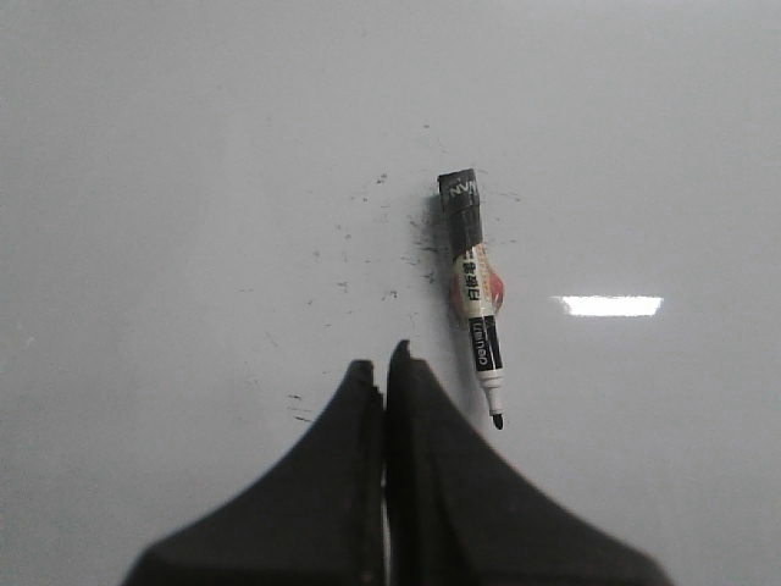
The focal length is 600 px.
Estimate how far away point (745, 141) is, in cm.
35.7
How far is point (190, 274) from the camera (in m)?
0.37
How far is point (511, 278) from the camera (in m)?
0.35
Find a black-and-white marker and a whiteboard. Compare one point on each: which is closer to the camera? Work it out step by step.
Black-and-white marker: at (471, 283), depth ≈ 31.3 cm
Whiteboard: at (171, 171), depth ≈ 38.2 cm
Comparison: 31.3 < 38.2
Closer to the camera: black-and-white marker
